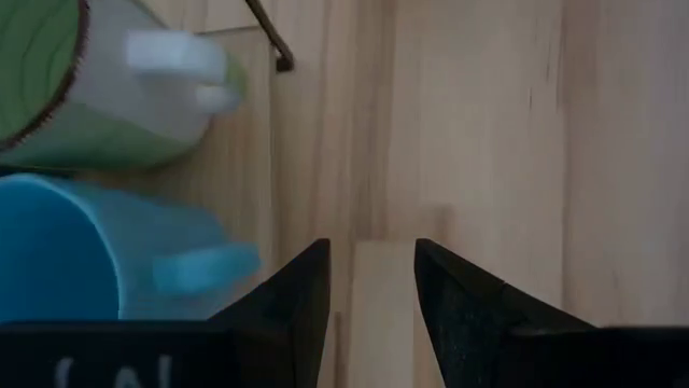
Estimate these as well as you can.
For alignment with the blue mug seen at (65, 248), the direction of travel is left.
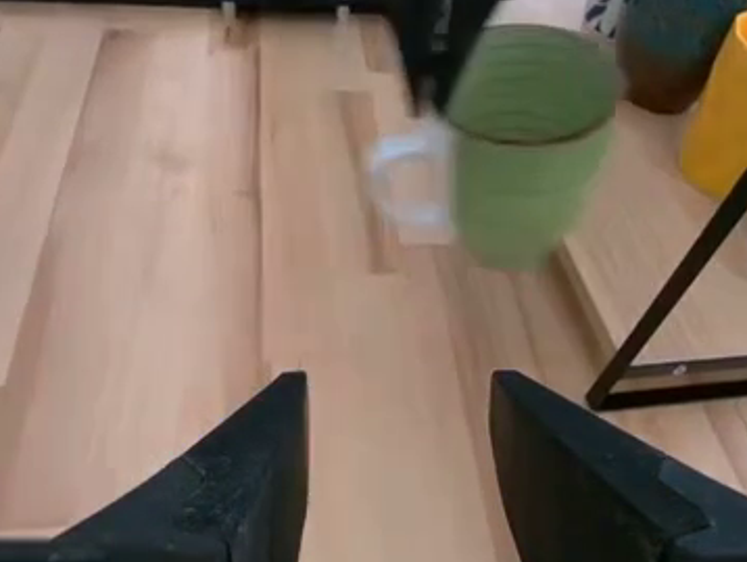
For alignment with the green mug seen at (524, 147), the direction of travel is right.
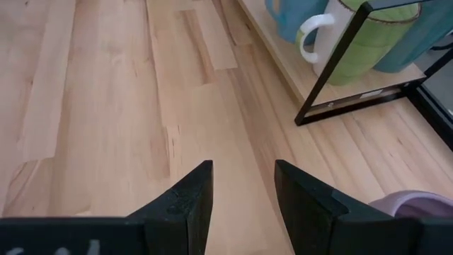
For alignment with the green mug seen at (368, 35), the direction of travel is right.
